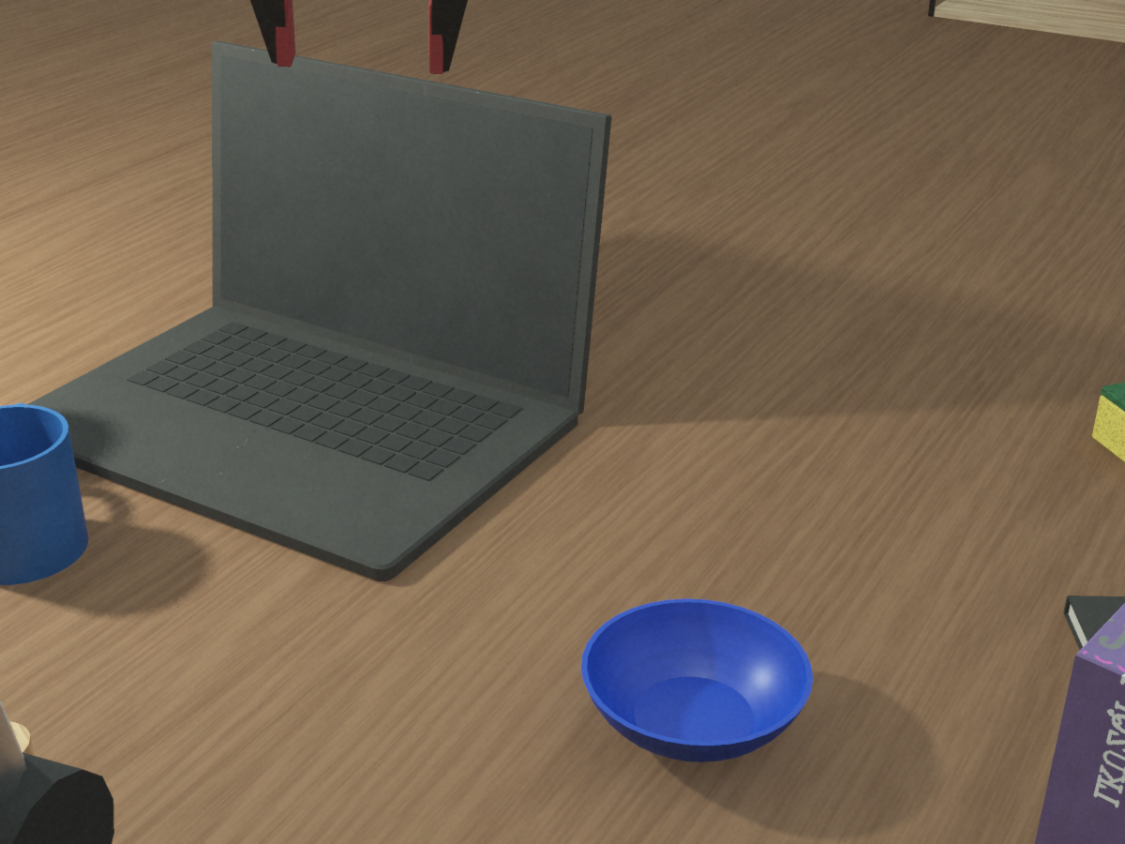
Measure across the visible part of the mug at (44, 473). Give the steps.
Actual size ≈ 10.2 cm
Opposite edges: (44, 407), (44, 578)
Size in the image = 578 − 407 = 171 px
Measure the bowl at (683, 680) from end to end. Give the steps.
Actual size ≈ 11.4 cm
Opposite edges: (583, 680), (812, 680)
Size in the image = 812 − 583 = 229 px
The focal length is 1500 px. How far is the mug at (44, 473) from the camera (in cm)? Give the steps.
Depth = focal length × actual size / size in the image = 1500 × 10.2 / 171 = 89.5 cm
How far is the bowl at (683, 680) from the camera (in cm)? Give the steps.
Depth = focal length × actual size / size in the image = 1500 × 11.4 / 229 = 74.7 cm
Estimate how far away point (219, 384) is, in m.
1.06
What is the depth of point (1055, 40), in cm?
190.8
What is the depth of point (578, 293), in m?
1.00
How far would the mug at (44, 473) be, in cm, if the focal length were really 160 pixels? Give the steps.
Depth = focal length × actual size / size in the image = 160 × 10.2 / 171 = 9.5 cm
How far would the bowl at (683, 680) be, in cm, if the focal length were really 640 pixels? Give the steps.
Depth = focal length × actual size / size in the image = 640 × 11.4 / 229 = 31.9 cm
